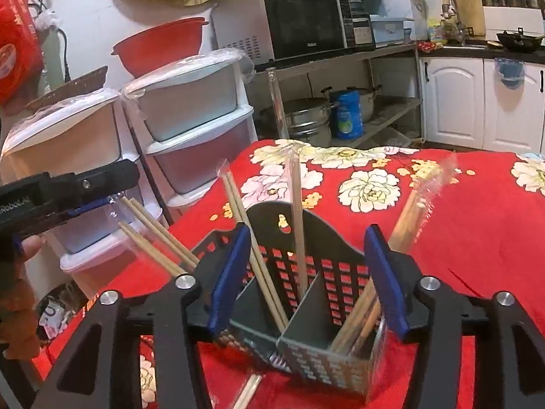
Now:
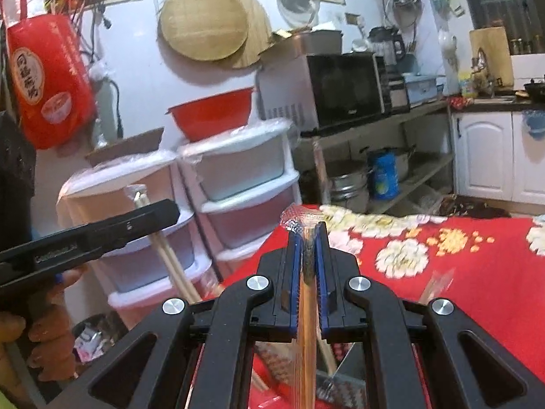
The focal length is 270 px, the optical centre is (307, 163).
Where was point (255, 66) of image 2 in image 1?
[209, 4]
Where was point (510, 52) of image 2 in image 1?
[483, 3]
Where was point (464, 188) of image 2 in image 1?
[432, 133]
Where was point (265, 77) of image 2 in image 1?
[219, 13]
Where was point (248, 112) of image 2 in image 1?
[198, 44]
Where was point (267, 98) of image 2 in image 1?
[221, 35]
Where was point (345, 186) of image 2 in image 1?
[305, 122]
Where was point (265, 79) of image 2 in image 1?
[218, 14]
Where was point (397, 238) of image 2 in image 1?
[362, 168]
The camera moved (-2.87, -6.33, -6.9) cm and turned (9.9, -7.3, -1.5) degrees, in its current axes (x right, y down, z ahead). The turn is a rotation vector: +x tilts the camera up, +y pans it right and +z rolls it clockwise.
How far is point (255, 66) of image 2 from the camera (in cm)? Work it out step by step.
In image 1: (209, 4)
Lens distortion: too large to triangulate
Depth: about 112.6 cm
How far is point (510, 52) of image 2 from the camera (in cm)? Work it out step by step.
In image 1: (483, 3)
Lens distortion: too large to triangulate
Depth: about 152.7 cm
